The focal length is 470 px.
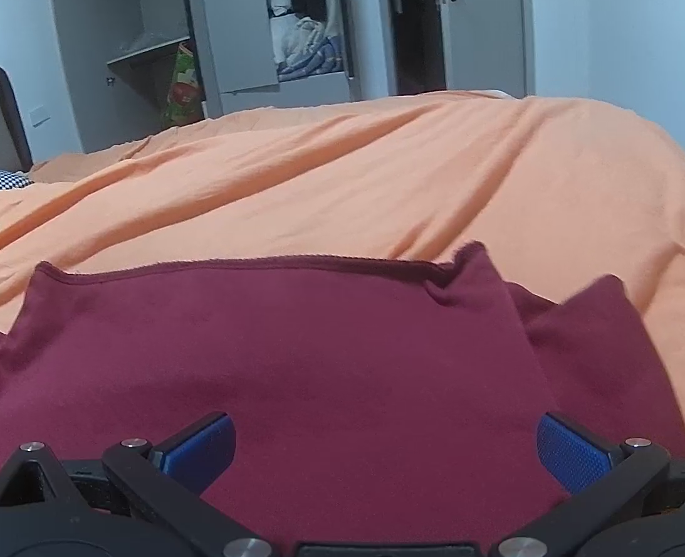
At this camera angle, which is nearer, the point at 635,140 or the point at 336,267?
the point at 336,267

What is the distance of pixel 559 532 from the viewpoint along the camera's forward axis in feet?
0.188

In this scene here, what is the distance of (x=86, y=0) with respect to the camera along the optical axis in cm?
246.0

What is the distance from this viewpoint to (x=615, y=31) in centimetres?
201.7

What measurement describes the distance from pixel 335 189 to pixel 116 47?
329.5 centimetres

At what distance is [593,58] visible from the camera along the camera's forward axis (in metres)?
2.362

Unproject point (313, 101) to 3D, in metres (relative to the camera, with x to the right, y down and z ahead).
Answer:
(-0.199, -1.107, 2.795)

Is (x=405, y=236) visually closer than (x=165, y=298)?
No

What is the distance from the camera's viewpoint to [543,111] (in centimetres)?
62.5

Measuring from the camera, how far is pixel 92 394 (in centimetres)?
26.4

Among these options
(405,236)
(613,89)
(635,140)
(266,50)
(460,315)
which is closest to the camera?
(460,315)

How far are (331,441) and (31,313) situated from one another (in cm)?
26.9

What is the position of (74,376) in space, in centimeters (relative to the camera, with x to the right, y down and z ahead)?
(-18.5, 6.4, 27.8)

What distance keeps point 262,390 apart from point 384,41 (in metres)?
2.801

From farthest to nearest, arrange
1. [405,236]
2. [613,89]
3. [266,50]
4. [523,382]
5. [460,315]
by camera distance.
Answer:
1. [266,50]
2. [613,89]
3. [405,236]
4. [460,315]
5. [523,382]

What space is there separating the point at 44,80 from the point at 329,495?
3.016 metres

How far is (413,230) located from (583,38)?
2890mm

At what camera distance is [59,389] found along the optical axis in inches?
10.64

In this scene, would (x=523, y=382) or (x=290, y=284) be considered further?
(x=290, y=284)

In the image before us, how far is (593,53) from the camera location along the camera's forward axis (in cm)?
233.8

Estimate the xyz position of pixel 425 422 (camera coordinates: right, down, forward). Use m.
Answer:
(0.040, 0.070, 0.219)

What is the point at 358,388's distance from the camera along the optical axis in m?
0.244

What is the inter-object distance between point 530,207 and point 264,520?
13.65 inches
